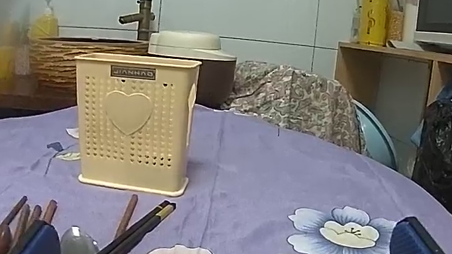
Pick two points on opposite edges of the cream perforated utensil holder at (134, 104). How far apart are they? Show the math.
Actual size ~ 13.2 cm
Edge pixels: (78, 117), (190, 128)
Apparent size = sqrt((190 - 78)**2 + (128 - 117)**2) = 113 px
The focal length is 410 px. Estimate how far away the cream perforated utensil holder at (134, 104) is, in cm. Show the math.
Distance = focal length * actual size / apparent size = 410 * 13.2 / 113 = 47.9 cm
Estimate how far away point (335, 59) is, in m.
1.543
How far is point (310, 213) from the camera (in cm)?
44.5
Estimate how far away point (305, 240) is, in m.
0.384
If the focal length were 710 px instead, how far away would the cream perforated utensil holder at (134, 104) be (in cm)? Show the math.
Distance = focal length * actual size / apparent size = 710 * 13.2 / 113 = 82.9 cm
